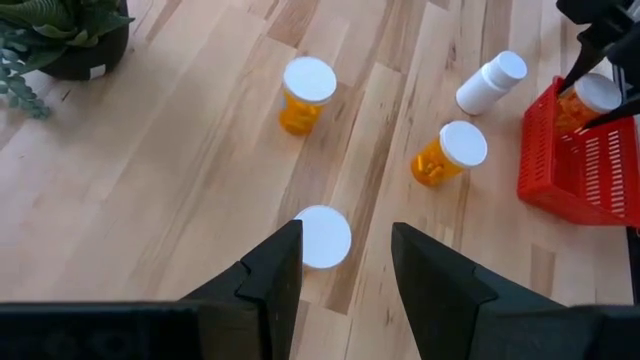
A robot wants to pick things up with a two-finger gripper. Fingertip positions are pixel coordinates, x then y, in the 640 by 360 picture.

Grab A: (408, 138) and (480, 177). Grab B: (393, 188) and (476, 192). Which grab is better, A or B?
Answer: A

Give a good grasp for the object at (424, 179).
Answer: [[425, 129], [467, 184]]

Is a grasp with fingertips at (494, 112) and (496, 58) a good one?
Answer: Yes

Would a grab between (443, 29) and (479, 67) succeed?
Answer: No

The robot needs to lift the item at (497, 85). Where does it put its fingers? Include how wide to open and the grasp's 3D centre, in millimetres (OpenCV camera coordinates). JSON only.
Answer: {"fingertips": [[472, 64], [510, 103]], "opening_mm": 61, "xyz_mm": [191, -112, 362]}

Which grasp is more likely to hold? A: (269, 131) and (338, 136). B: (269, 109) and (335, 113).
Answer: B

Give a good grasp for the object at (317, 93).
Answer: [[269, 87], [336, 111]]

